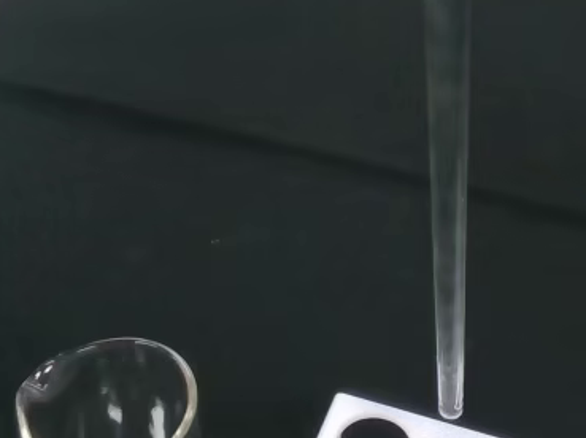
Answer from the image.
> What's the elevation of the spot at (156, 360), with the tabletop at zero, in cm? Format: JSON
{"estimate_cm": 9.2}
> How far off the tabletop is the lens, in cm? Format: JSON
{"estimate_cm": 42.3}
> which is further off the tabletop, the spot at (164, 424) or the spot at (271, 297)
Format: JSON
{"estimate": "spot at (164, 424)"}
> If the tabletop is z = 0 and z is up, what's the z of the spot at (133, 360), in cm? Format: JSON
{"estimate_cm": 8.9}
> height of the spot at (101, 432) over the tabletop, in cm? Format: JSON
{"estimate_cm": 5.3}
